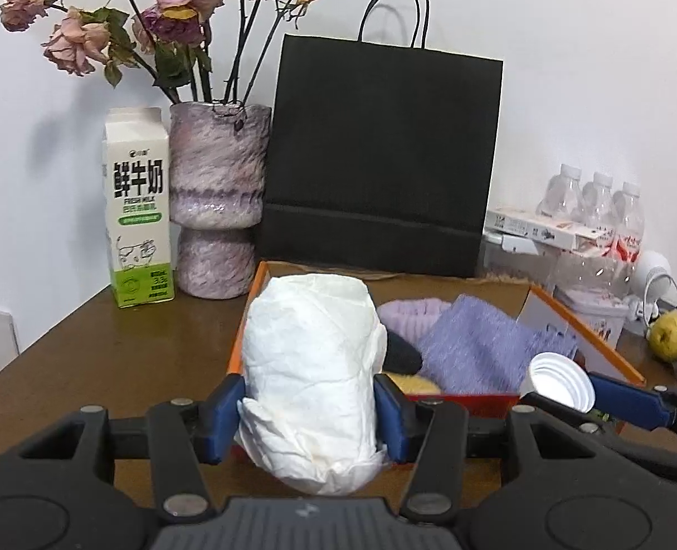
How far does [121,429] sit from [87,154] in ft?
2.028

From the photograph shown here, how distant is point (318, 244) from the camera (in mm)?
471

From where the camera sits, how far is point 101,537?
0.044 m

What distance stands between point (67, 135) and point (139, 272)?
0.318 meters

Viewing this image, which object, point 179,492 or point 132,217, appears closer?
point 179,492

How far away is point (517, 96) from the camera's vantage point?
1.665ft

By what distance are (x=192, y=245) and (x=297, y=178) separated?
0.497ft

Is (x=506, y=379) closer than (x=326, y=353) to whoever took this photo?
No

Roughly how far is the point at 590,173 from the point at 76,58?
67.4cm

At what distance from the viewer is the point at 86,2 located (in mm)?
464

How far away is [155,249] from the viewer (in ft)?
1.468

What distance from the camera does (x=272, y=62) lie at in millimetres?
504

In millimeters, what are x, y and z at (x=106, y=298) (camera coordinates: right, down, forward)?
(-288, 29, 461)

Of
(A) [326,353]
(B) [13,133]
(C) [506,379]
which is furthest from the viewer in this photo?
(B) [13,133]

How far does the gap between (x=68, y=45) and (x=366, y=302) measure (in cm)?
37.2

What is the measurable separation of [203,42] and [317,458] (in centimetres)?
40.2

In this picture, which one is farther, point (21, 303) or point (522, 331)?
point (21, 303)

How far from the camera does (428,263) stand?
0.469 metres

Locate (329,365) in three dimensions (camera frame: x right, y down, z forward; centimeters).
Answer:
(-0.3, 2.8, 12.6)

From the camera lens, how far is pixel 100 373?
320mm

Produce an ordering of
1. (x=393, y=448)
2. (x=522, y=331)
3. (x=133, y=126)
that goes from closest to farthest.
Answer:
(x=393, y=448) < (x=522, y=331) < (x=133, y=126)

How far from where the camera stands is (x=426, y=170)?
0.440 metres

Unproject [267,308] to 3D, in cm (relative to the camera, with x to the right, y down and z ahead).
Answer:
(-2.4, 1.1, 13.7)
